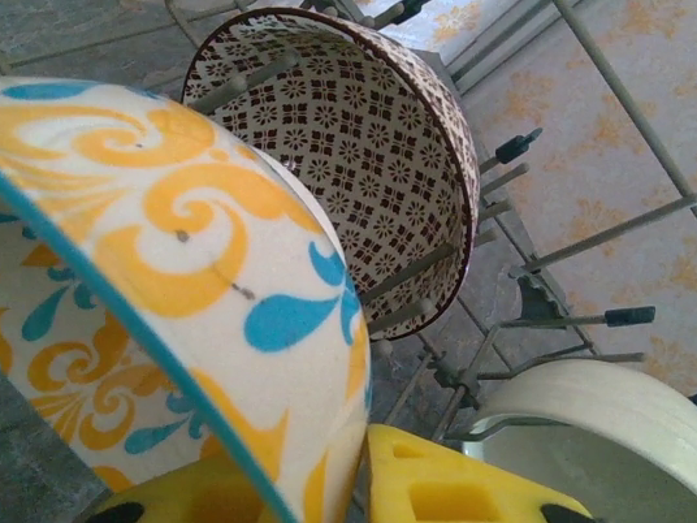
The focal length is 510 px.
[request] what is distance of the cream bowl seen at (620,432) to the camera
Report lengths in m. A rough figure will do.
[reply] 0.18m, roughly.
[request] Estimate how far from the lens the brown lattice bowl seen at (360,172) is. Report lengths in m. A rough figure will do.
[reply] About 0.21m.
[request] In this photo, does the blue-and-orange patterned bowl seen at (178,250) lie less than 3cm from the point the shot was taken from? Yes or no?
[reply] No.
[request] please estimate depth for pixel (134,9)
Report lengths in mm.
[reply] I'd say 281mm.
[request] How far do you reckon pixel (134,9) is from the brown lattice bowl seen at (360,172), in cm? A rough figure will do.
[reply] ~18cm
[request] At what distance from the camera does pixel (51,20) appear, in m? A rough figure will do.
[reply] Maybe 0.25m.
